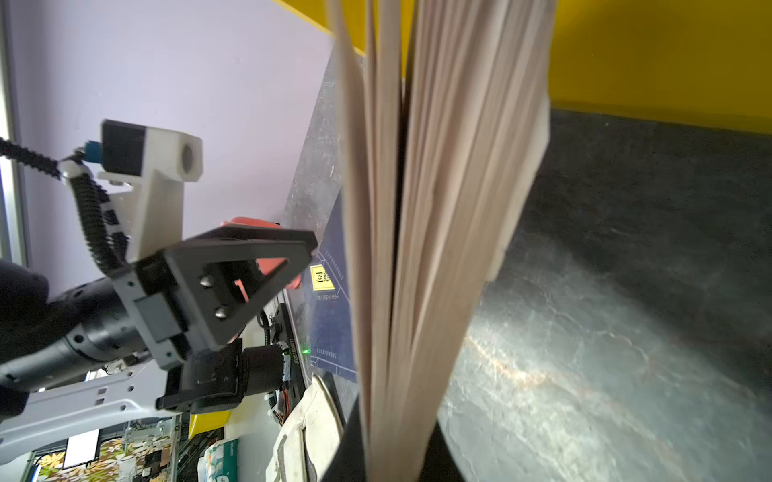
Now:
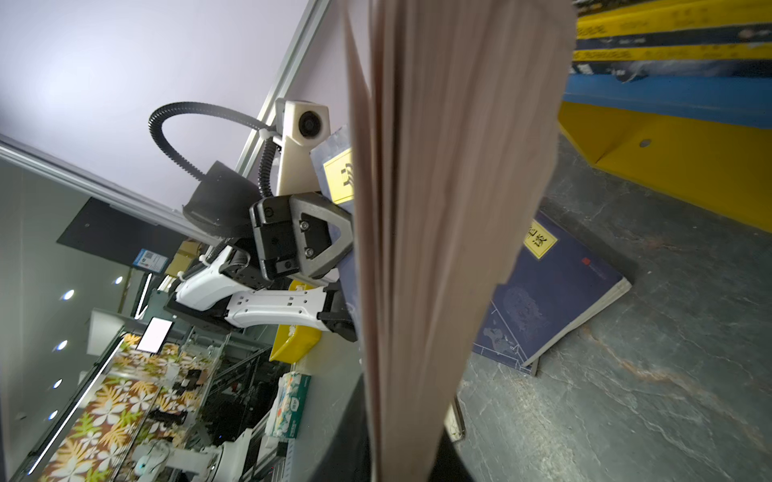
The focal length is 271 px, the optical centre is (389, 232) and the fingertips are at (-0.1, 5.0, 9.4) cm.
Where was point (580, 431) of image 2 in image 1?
[470, 478]
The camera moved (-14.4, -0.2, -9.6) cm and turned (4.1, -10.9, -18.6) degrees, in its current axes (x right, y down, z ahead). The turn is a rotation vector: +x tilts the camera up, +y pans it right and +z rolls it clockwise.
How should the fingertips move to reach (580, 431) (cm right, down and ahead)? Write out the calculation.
Same point in image 1: (470, 478)
Lens distortion: small
Without the rotation = (470, 478) rotated by (-4.1, 10.9, 18.6) degrees = (438, 554)
Parallax in x = 438 - 580 = -142 px
Pixels from centre = 438 - 389 = 49 px
Depth = (focal length * move right - pixels from centre * move ahead) / parallax = (271 * (-14.4) - 49 * (-9.6)) / (-142) = (-3902.4 - (-470.4)) / (-142) = -3432 / (-142) = 24.2 cm
Right of the camera ≈ 17.1 cm
Down from the camera ≈ 16.8 cm
From the fingertips = (right, down, depth) - fingertips = (17.1, 16.8, 24.2) - (-0.1, 5.0, 9.4) = (17.2, 11.8, 14.8) cm
Between the fingers? no
